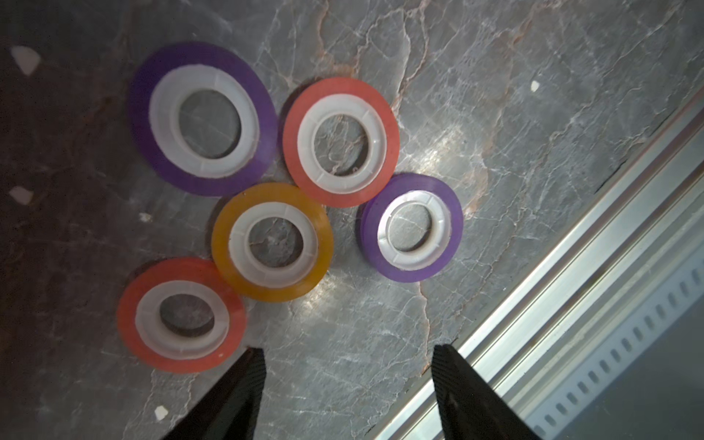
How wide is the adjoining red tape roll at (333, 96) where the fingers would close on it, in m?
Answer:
0.052 m, roughly.
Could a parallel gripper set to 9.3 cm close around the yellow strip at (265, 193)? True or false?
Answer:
true
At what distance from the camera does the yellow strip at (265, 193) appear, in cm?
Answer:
Estimated at 11.3 cm.
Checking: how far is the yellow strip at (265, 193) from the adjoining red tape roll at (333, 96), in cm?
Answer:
Around 5.0 cm.
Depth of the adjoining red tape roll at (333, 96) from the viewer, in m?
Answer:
Its depth is about 0.104 m.
